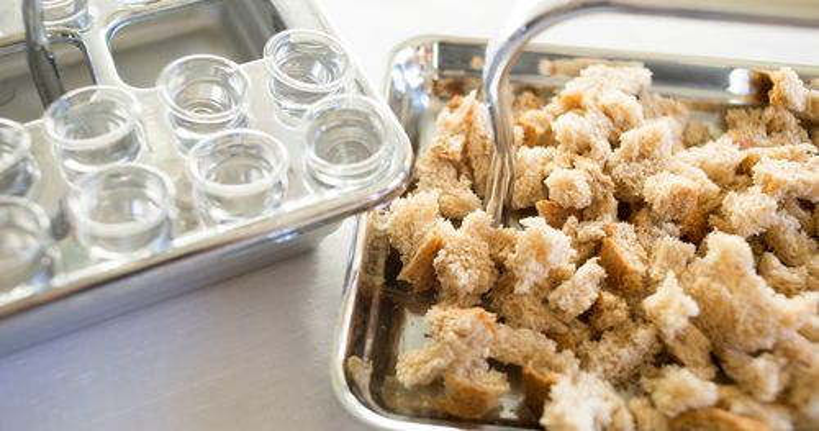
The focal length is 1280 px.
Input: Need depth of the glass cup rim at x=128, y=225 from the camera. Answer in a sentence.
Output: The glass cup rim at x=128, y=225 is at a depth of 41.9 centimeters.
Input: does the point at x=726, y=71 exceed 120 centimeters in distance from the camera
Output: no
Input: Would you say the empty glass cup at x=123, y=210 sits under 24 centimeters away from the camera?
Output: no
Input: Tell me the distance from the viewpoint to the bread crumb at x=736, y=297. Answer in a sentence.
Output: The picture puts the bread crumb at x=736, y=297 at a depth of 43.1 centimeters.
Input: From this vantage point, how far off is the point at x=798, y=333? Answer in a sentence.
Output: The distance from the camera to the point at x=798, y=333 is 43.3 centimeters.
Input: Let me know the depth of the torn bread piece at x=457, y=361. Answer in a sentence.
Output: The torn bread piece at x=457, y=361 appears at a camera distance of 43.8 centimeters.
